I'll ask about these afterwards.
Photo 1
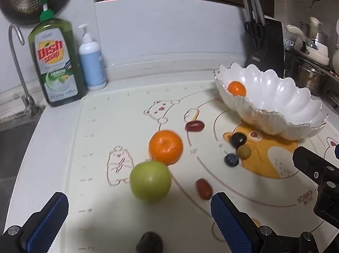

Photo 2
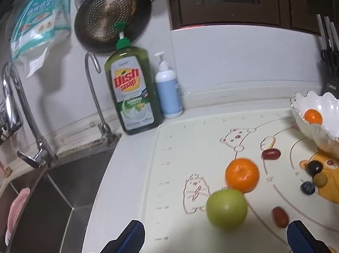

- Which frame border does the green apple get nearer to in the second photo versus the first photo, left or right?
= right
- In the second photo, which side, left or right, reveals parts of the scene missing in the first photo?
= left
